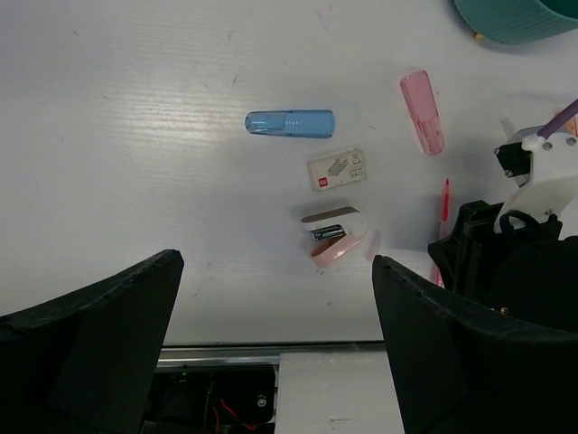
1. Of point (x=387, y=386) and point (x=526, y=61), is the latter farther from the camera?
no
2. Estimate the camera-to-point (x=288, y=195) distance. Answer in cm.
36.3 centimeters
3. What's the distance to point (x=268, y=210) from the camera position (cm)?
36.3 centimeters
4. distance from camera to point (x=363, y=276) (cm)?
39.5 centimeters
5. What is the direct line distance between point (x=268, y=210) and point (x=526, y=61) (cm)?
31.3 centimeters
